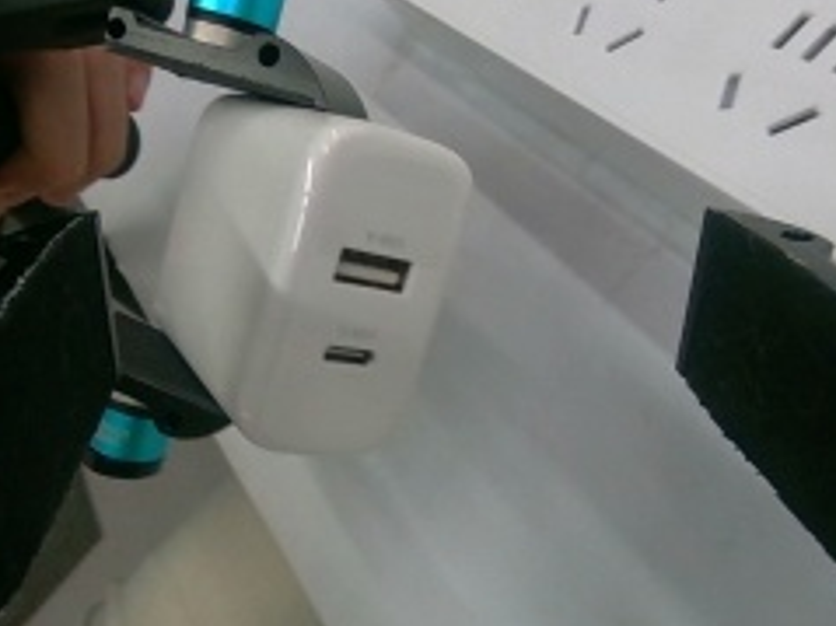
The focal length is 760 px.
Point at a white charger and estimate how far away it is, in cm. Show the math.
Pixel: (320, 208)
Edges: (261, 441), (345, 116)
Size in pixels = √((345 − 261)² + (441 − 116)²) = 336 px
True size ≈ 4.7 cm
Distance from the camera = focal length × true size / size in pixels = 760 × 4.7 / 336 = 10.6 cm
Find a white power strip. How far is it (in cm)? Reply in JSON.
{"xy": [806, 26], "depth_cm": 13.4}
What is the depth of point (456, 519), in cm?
17.3
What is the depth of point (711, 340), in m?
0.102
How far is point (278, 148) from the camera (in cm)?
10.6
